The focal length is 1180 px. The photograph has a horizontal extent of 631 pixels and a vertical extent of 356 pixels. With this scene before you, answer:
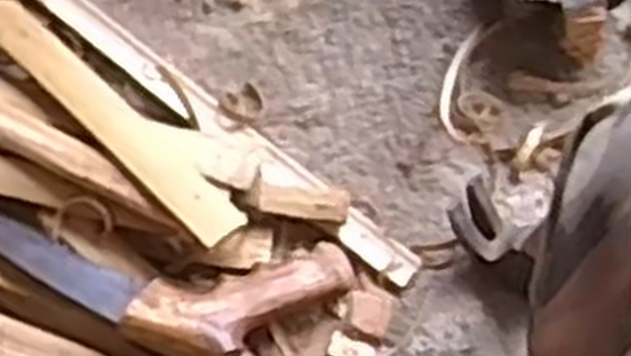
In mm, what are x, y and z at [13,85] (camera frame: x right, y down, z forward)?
(-217, -66, 834)

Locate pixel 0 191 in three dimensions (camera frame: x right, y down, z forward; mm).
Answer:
(-219, 10, 809)

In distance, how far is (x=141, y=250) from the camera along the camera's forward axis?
0.815 meters

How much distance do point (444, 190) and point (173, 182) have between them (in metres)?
0.203

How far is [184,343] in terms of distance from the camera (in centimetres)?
77.5

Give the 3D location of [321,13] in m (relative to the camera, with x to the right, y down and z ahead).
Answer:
(0.004, -0.126, 0.904)

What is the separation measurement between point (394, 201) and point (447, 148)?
0.184ft

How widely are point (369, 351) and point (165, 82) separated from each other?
243 mm

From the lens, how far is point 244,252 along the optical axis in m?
0.828

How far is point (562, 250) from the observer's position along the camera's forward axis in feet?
1.462

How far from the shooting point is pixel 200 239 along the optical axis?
0.777 m

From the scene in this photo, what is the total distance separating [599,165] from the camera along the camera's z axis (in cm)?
44.4

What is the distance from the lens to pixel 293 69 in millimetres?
891

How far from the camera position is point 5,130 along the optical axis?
2.660 ft

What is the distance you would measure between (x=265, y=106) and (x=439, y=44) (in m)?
0.141

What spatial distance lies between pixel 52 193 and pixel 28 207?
0.072ft

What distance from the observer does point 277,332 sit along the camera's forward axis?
823mm

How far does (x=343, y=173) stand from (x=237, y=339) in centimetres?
15.8
